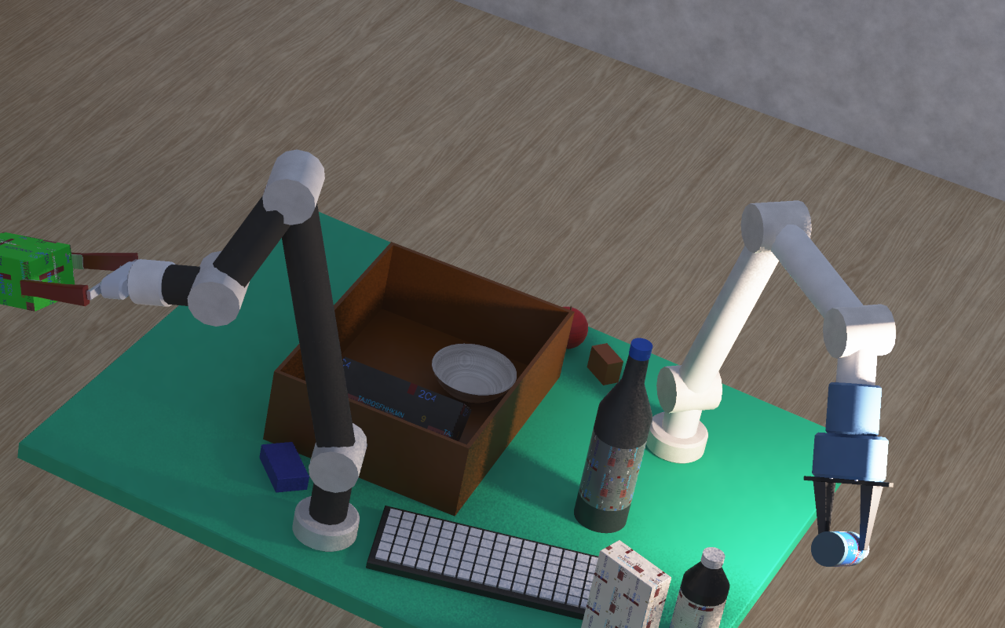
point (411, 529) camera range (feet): 14
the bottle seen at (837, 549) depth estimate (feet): 13
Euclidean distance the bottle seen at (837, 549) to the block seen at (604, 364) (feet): 2
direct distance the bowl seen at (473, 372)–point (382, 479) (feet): 1
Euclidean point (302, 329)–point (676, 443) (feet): 2
